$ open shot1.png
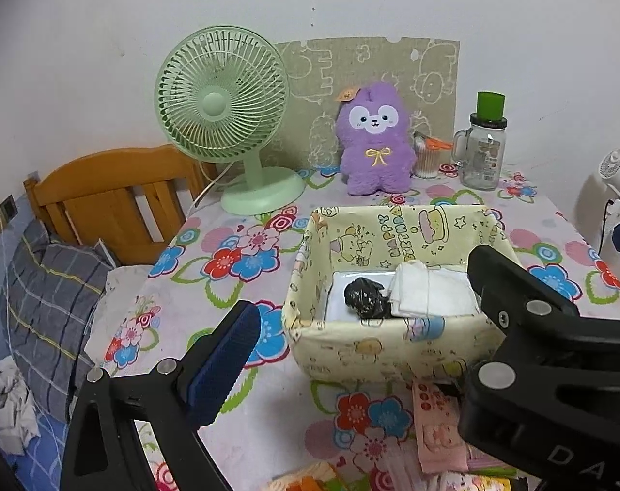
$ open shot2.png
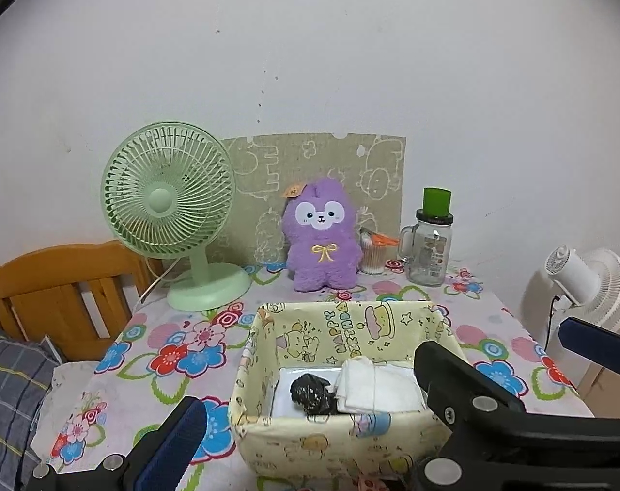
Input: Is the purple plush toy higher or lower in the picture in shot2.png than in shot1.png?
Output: Lower.
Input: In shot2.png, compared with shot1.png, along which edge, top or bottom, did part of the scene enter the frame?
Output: Top.
